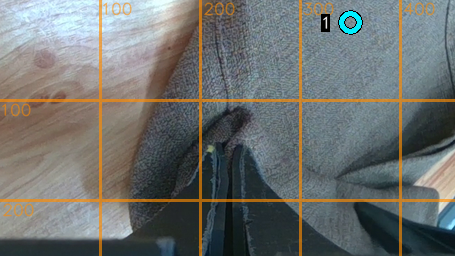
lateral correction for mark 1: Right 5.2 cm
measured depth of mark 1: 19.8 cm
